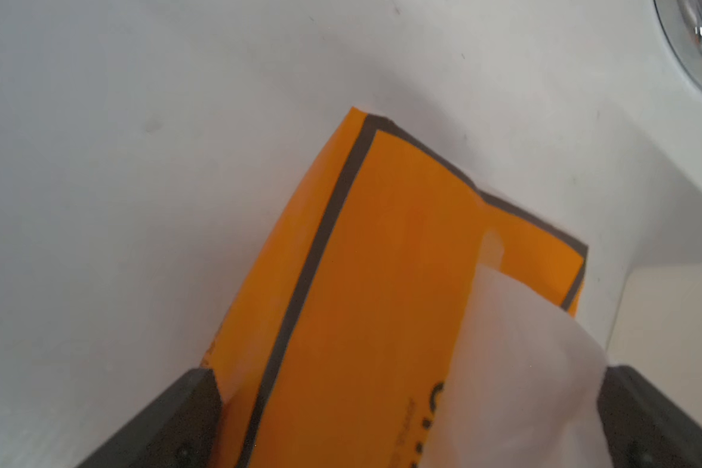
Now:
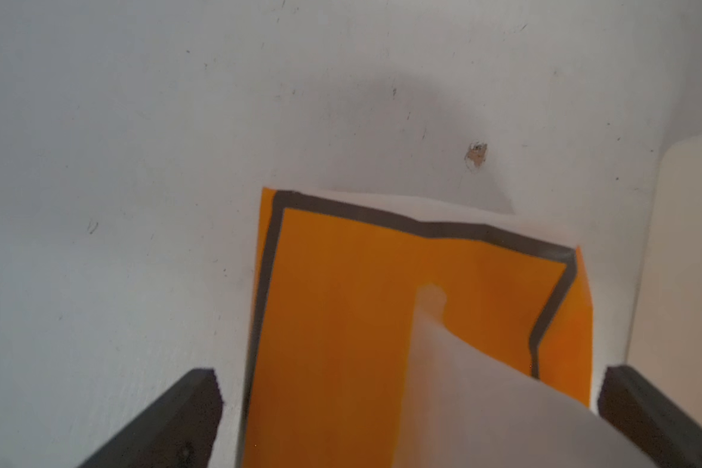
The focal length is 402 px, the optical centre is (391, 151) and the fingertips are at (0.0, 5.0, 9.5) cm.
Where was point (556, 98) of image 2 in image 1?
[571, 199]
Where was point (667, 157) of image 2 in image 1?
[632, 278]
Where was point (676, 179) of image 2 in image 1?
[639, 294]
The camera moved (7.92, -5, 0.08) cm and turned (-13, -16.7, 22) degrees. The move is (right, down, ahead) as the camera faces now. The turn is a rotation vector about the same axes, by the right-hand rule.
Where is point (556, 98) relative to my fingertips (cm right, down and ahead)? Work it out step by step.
In image 1: (571, 199)
Lens distortion: small
Corrected for the turn = (571, 199) rotated by (13, 16.7, -22) degrees = (729, -4)
Shift in x = 729 − 556 = 173 px
Pixels from centre = 729 − 391 = 338 px
Depth = (focal length × move right − pixels from centre × move ahead) ÷ shift = (402 × 7.92 − 338 × 0.08) ÷ 173 = (3183.84 − 27.04) ÷ 173 = 3156.8 ÷ 173 = 18.2 cm
Right of the camera = (x − centre x) × depth ÷ focal length = (556 − 391) × 18.2 ÷ 402 = 7.5 cm
Down from the camera = (y − centre y) × depth ÷ focal length = (98 − 151) × 18.2 ÷ 402 = -2.4 cm
Offset = (right, down, depth) − fingertips = (7.5, -2.4, 18.2) − (0.0, 5.0, 9.5) = (7.5, -7.4, 8.7) cm
Between the fingers? no
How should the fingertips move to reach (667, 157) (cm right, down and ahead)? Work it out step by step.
In image 1: (632, 278)
Lens distortion: small
Corrected for the turn = (632, 278) rotated by (13, 16.7, -22) degrees = (844, 57)
Shift in x = 844 − 667 = 177 px
Pixels from centre = 844 − 391 = 453 px
Depth = (focal length × move right − pixels from centre × move ahead) ÷ shift = (402 × 7.92 − 453 × 0.08) ÷ 177 = (3183.84 − 36.24) ÷ 177 = 3147.6 ÷ 177 = 17.8 cm
Right of the camera = (x − centre x) × depth ÷ focal length = (667 − 391) × 17.8 ÷ 402 = 12.2 cm
Down from the camera = (y − centre y) × depth ÷ focal length = (157 − 151) × 17.8 ÷ 402 = 0.3 cm
Offset = (right, down, depth) − fingertips = (12.2, 0.3, 17.8) − (0.0, 5.0, 9.5) = (12.2, -4.7, 8.3) cm
Between the fingers? no
